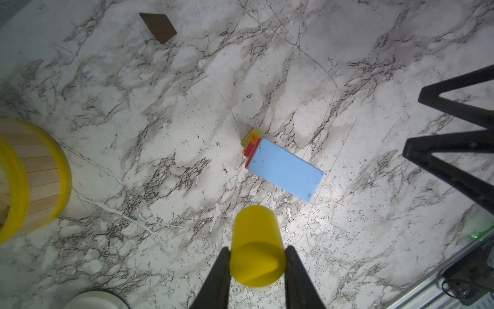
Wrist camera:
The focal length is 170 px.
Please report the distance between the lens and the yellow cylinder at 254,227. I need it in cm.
Around 9.6 cm.
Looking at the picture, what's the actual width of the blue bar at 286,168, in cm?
roughly 2.8 cm
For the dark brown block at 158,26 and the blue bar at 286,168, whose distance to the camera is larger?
The dark brown block is the farther one.
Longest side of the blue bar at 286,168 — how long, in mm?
61 mm end to end.
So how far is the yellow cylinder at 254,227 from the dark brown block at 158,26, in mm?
My estimate is 281 mm.
